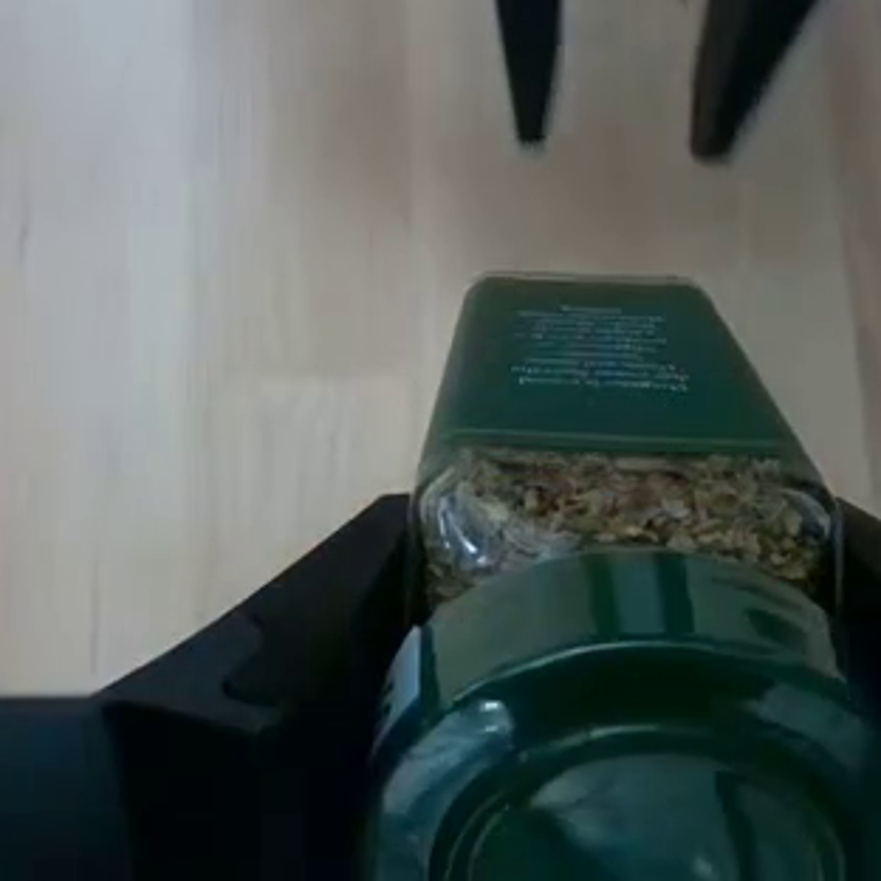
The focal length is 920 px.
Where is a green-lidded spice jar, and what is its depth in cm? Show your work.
Location: (614, 444)
Edge pixels: (427, 440), (794, 438)
Size in pixels = sqrt((794 - 427)^2 + (440 - 438)^2) = 367 px
True size: about 3.8 cm
Distance from the camera = focal length * true size / size in pixels = 920 * 3.8 / 367 = 9.5 cm
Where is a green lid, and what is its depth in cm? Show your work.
Location: (633, 735)
Edge pixels: (382, 715), (868, 715)
Size in pixels = 868 - 382 = 486 px
True size: about 3.6 cm
Distance from the camera = focal length * true size / size in pixels = 920 * 3.6 / 486 = 6.8 cm
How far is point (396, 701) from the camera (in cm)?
7.2
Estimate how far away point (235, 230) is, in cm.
19.7
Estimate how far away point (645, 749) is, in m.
0.065
